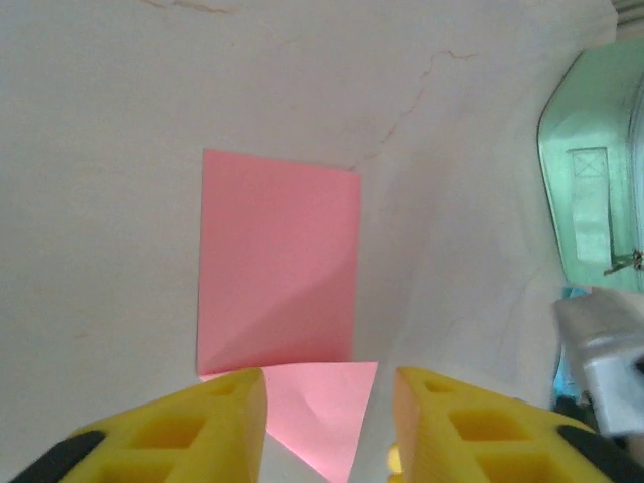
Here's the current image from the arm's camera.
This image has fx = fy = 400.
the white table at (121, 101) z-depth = 15.0 centimeters
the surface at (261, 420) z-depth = 9.0 centimeters
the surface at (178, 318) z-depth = 17.1 centimeters
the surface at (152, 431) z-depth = 6.9 centimeters
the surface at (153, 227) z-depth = 16.1 centimeters
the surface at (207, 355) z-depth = 18.1 centimeters
